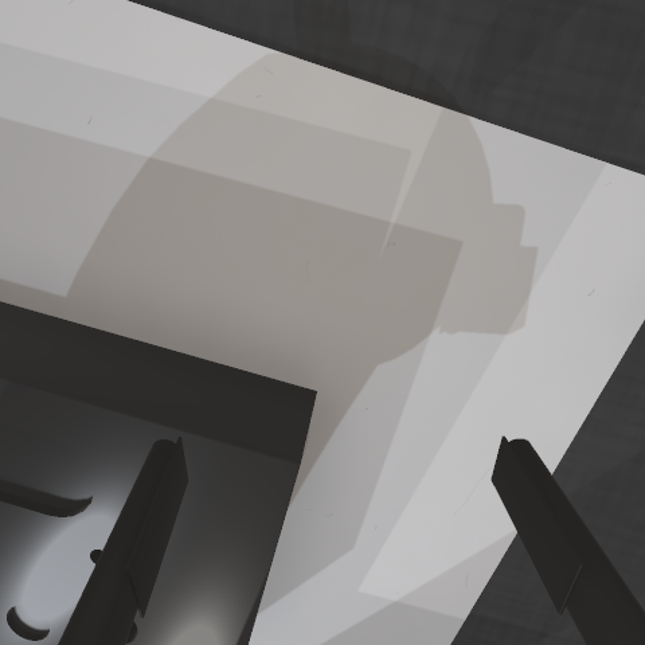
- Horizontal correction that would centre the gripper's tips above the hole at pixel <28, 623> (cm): 18 cm
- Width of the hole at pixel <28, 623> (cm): 2 cm
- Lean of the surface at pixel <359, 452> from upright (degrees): 90°
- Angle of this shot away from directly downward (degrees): 17°
